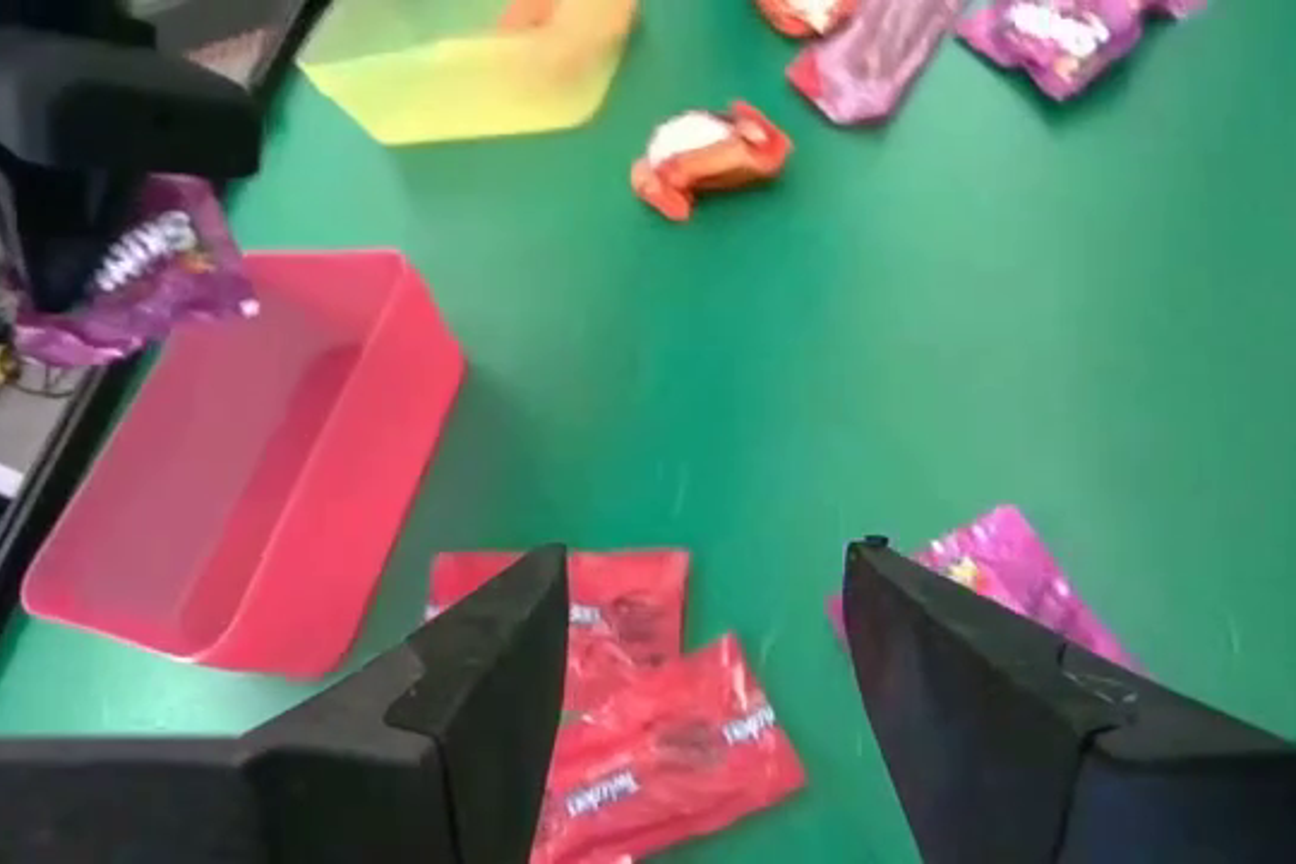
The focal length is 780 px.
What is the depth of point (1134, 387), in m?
0.266
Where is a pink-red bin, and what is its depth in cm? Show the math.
Position in the image: (212, 555)
Endpoints: (136, 401), (404, 512)
Size in the image = √((404 - 136)² + (512 - 401)²) = 290 px
Actual size ≈ 13.5 cm
Depth = focal length × actual size / size in the image = 780 × 13.5 / 290 = 36.3 cm
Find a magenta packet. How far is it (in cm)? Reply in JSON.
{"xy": [169, 279], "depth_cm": 27.4}
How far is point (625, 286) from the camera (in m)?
0.372
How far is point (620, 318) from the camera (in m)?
0.363
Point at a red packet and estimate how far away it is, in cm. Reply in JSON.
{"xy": [675, 759], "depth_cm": 25.5}
